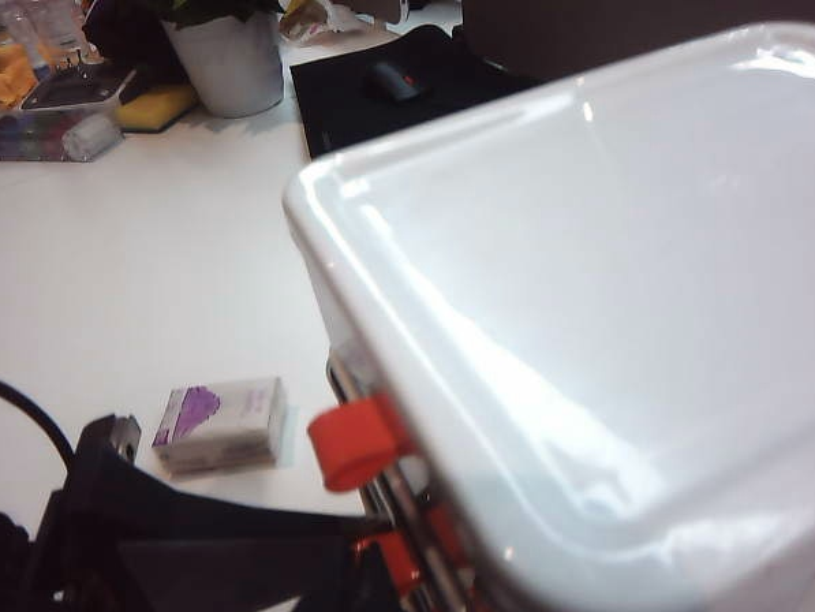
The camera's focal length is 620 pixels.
Query: What left-right and up-down translation of the end effector aligns it with the drawer at column 628, row 314, leaving depth alone?
Result: Approximately 4.6 centimeters right and 2.5 centimeters up.
Query: How far is the drawer at column 628, row 314 beyond where the jaws currently end, along the gripper axis?
Result: Looks like 3.5 centimeters.
